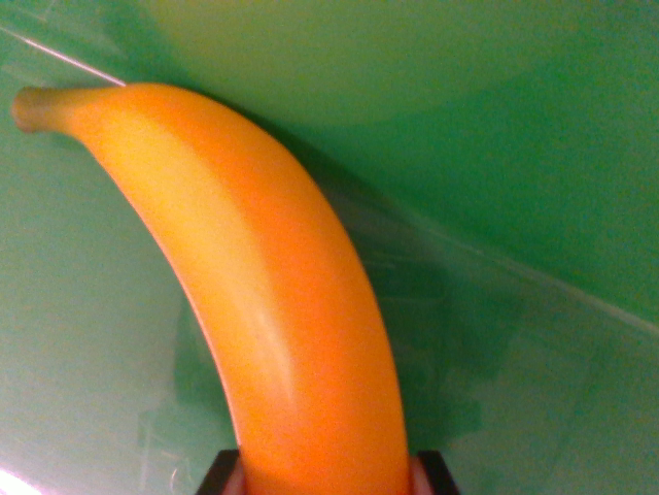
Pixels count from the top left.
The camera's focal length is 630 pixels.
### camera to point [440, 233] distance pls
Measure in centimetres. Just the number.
16.3

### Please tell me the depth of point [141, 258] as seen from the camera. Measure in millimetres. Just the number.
158

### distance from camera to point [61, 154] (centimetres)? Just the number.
15.8

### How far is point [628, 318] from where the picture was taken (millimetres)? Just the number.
165

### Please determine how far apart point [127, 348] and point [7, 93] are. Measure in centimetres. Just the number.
7.0

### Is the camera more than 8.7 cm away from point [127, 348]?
Yep.

